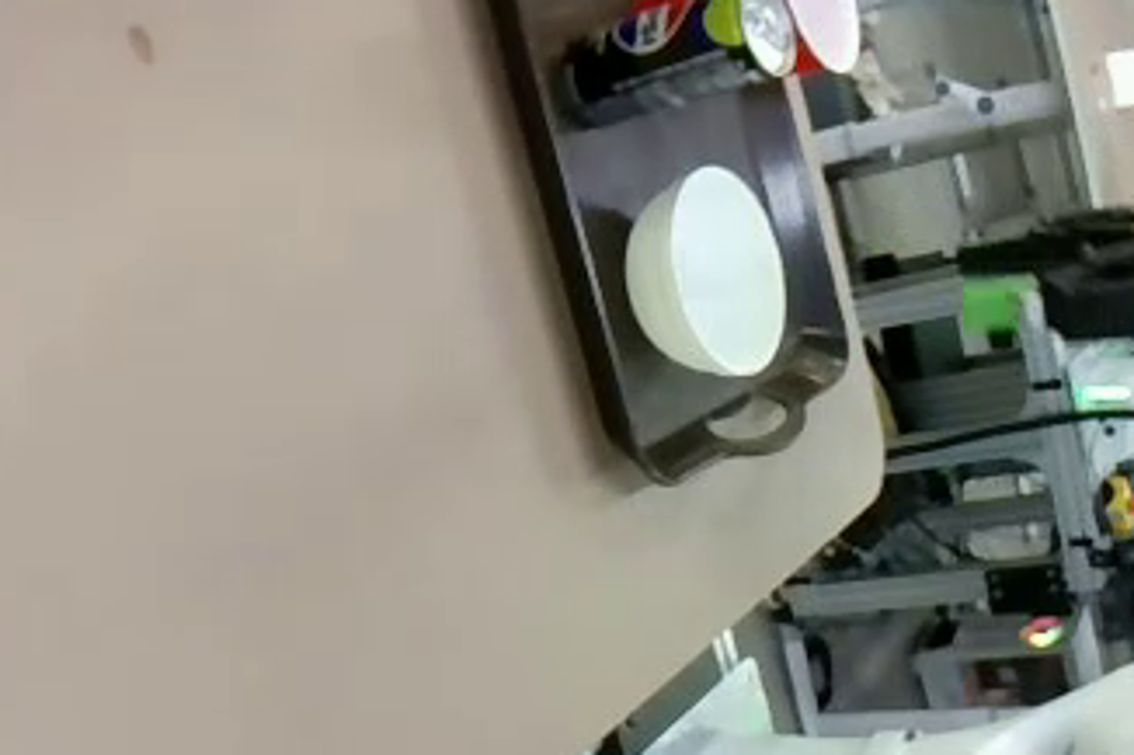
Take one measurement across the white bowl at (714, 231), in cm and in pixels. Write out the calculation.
Actual span ~ 12.6 cm
Opposite edges: (706, 168), (706, 370)
Apparent span = 370 - 168 = 202 px
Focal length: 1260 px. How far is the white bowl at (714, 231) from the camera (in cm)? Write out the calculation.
Depth = focal length * actual span / apparent span = 1260 * 12.6 / 202 = 78.6 cm
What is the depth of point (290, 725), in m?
0.51
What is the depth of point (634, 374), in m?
0.73
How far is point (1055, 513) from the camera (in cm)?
263.0
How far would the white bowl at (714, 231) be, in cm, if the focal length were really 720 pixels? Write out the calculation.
Depth = focal length * actual span / apparent span = 720 * 12.6 / 202 = 44.9 cm
